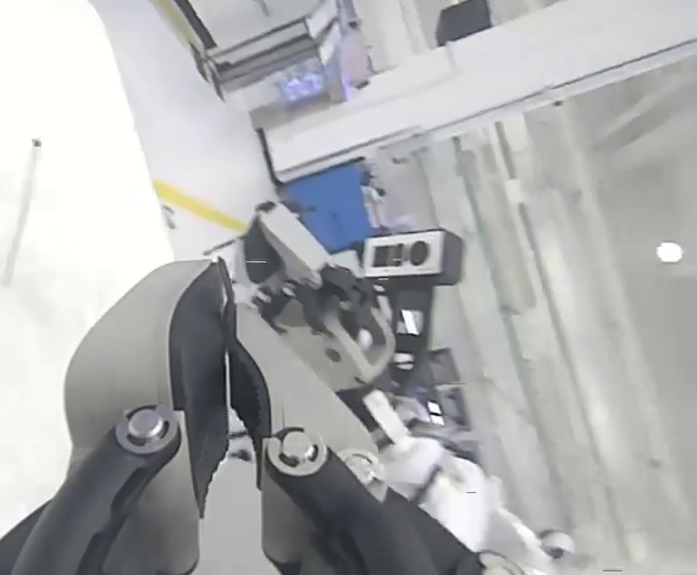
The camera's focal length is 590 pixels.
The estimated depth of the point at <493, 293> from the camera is 16.3 feet.
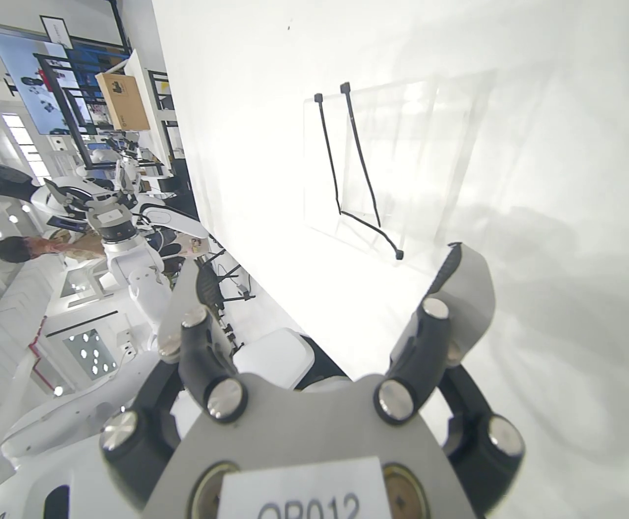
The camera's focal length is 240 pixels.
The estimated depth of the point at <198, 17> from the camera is 1.1 feet.
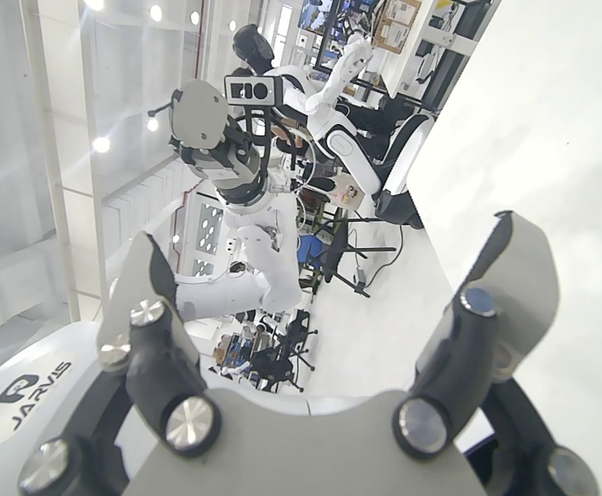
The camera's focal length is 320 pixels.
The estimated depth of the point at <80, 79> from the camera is 9.7 feet.
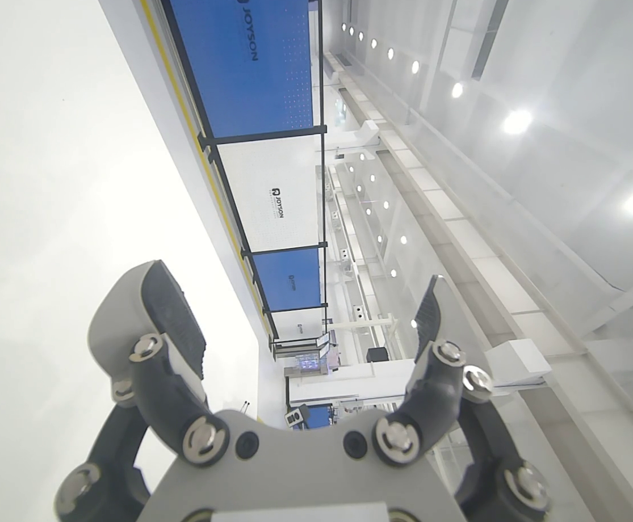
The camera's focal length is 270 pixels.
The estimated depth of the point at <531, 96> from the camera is 9.0 feet.
